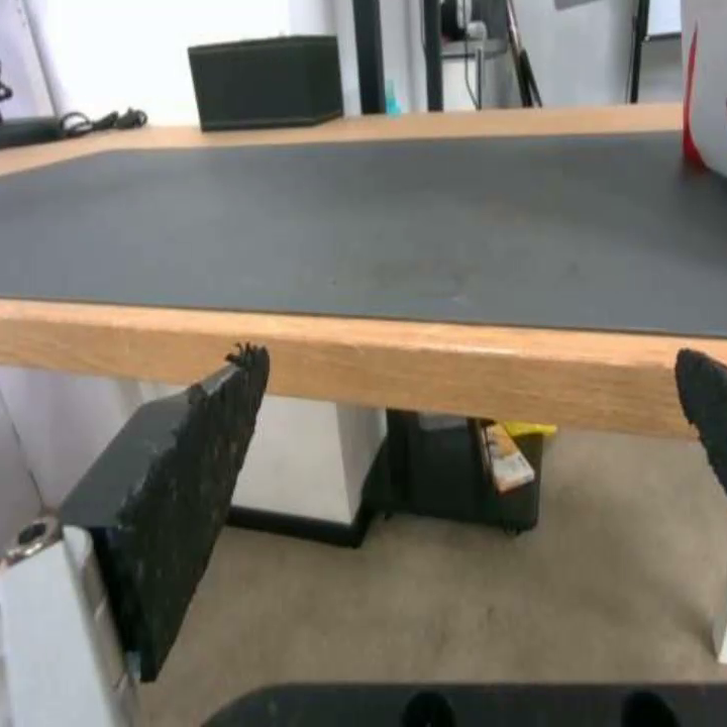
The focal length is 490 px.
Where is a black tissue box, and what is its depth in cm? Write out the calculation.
Location: (277, 82)
Endpoints: (195, 90), (341, 77)
Size in pixels = sqrt((341 - 195)^2 + (90 - 77)^2) = 147 px
Physical size ≈ 22.5 cm
Distance = focal length * physical size / size in pixels = 490 * 22.5 / 147 = 75.0 cm
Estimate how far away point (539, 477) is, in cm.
122.9
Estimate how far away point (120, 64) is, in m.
0.910
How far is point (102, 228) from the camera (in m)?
0.402
